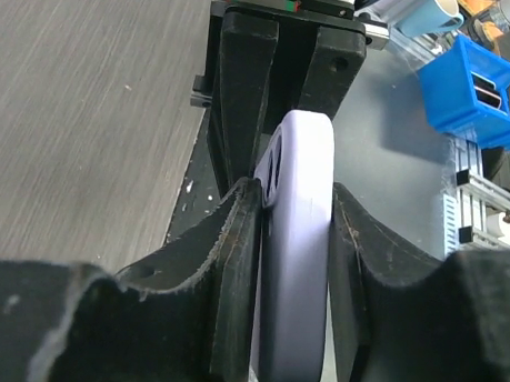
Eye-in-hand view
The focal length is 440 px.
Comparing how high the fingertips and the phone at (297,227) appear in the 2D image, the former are higher.
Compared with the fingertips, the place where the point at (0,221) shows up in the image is lower.
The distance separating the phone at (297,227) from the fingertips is 1.7 inches.
